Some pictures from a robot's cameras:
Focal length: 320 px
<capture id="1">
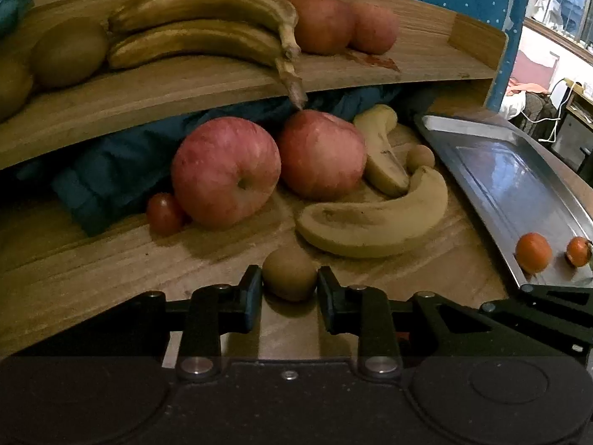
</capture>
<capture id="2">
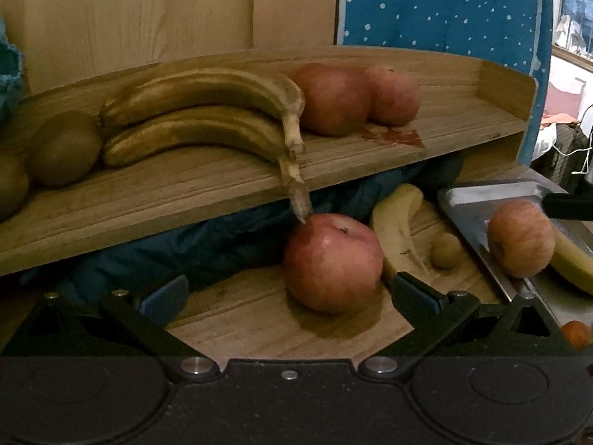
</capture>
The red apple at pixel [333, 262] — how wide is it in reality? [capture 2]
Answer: Roughly 6.2 cm.
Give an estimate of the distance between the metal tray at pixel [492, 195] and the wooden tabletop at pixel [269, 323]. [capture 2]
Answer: Close to 28.9 cm.
